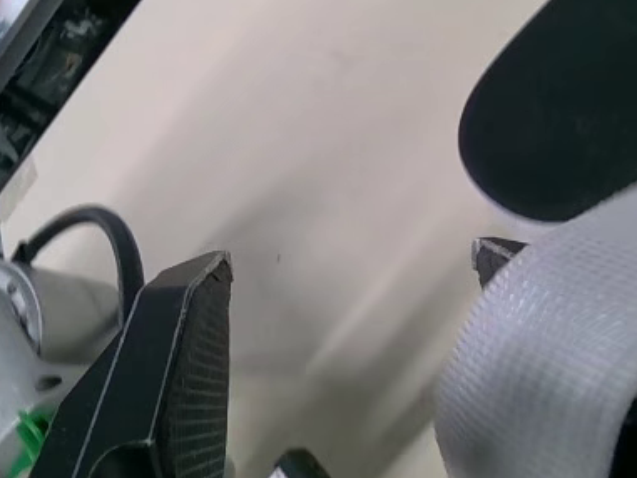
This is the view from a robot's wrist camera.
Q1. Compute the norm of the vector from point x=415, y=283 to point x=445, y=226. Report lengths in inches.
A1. 0.9 in

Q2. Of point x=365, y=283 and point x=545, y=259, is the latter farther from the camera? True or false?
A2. False

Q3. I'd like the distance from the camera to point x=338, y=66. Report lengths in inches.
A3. 13.3 in

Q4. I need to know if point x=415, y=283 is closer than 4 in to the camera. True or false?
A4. False

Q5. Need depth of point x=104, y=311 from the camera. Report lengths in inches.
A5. 8.5 in

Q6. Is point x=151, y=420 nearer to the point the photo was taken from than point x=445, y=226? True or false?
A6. True

